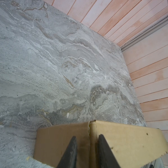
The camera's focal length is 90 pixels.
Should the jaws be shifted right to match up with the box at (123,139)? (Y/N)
Y
